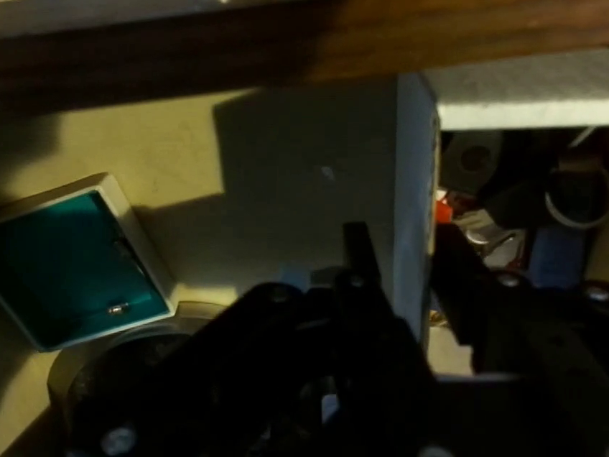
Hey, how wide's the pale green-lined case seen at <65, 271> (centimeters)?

7.5 centimeters

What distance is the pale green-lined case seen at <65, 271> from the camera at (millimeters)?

242 millimeters

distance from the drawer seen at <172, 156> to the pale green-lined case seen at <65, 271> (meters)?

0.076 meters

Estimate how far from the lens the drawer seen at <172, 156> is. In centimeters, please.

22.5 centimeters

